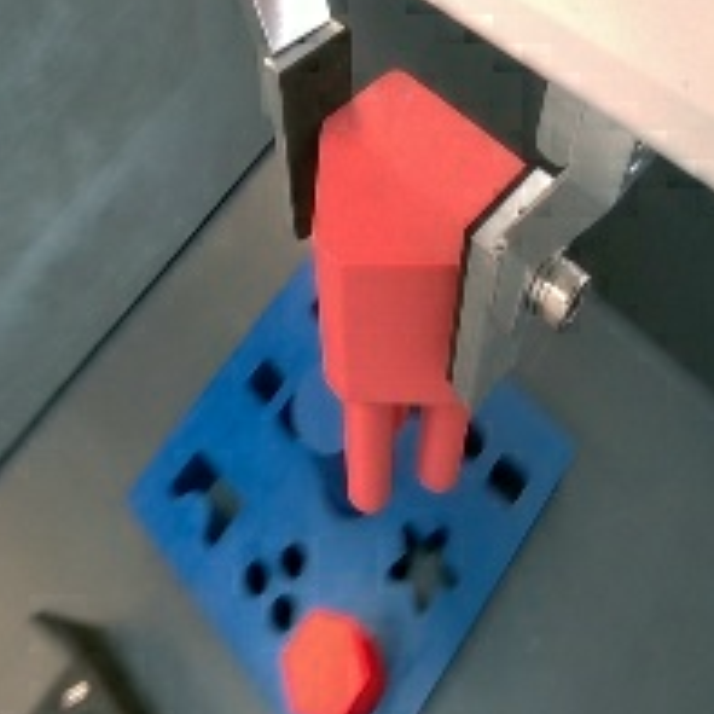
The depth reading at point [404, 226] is 4.9 inches.
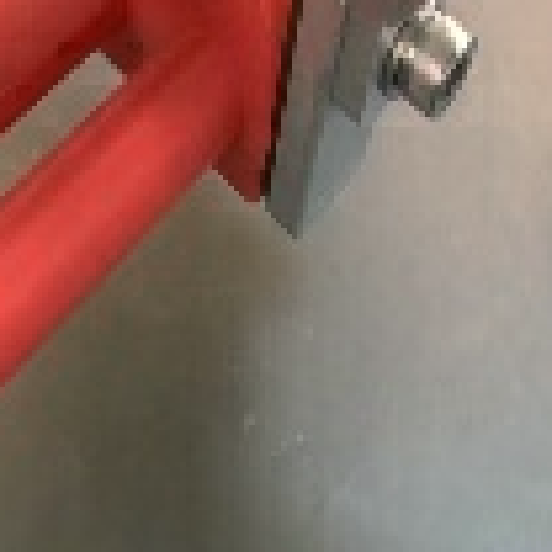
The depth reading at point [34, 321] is 4.4 inches.
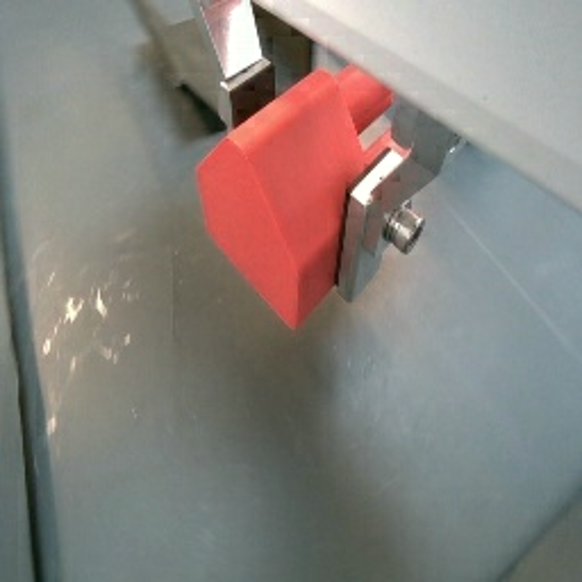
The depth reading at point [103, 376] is 6.9 inches.
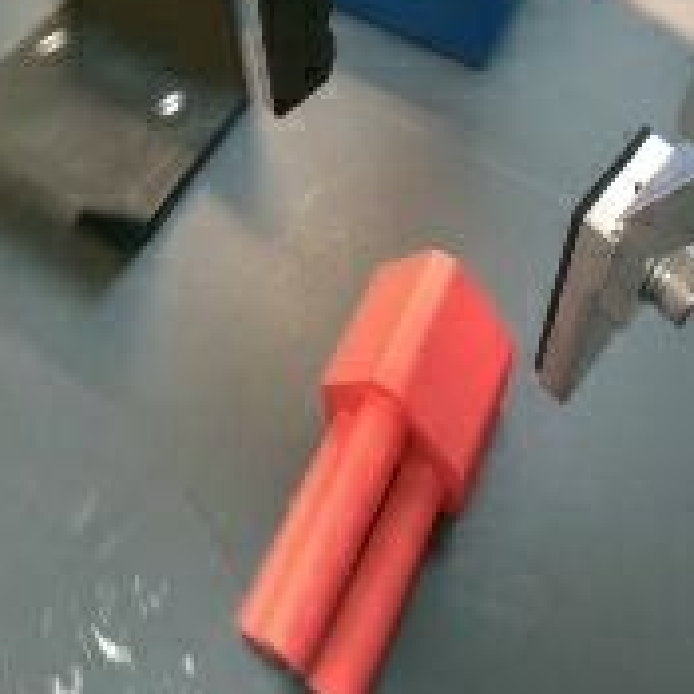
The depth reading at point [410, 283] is 7.7 inches.
